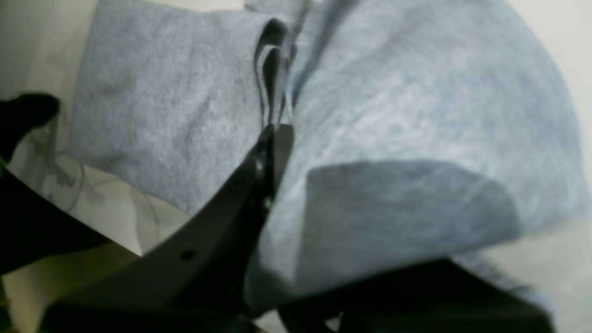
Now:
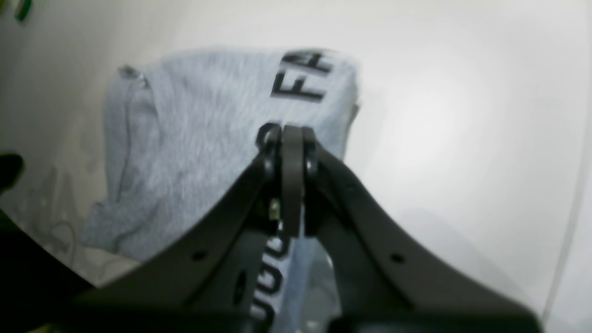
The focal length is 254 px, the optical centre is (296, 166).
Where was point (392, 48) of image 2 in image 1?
out of view
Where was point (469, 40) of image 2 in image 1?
out of view
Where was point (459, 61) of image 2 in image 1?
out of view
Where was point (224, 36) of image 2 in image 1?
out of view
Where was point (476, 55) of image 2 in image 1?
out of view
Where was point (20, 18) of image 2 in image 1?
out of view
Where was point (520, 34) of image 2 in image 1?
out of view
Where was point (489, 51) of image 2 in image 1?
out of view
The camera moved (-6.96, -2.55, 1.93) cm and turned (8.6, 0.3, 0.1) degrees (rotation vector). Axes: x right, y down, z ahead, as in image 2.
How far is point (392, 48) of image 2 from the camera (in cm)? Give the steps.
Match in image 1: out of view, so can't triangulate
Depth ≈ 19.0 cm
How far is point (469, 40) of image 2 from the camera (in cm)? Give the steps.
Match in image 1: out of view, so can't triangulate
Depth ≈ 17.1 cm
